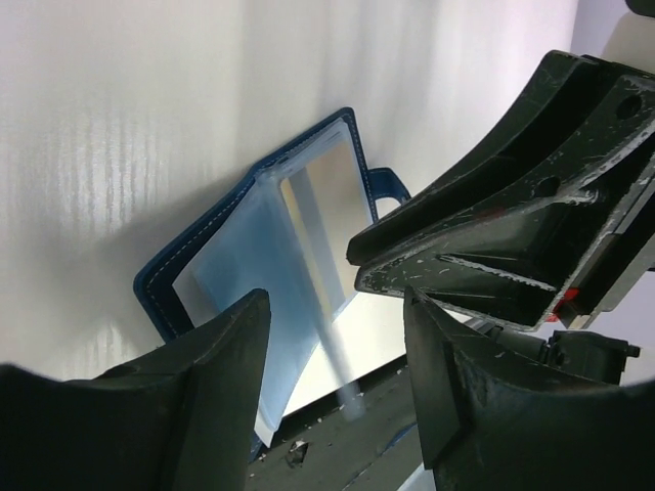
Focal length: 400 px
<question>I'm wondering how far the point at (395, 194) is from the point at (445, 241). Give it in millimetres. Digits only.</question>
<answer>106</answer>
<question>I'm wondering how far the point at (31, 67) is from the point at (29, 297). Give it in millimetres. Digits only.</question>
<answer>68</answer>
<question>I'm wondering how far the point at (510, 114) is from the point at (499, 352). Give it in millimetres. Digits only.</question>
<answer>118</answer>
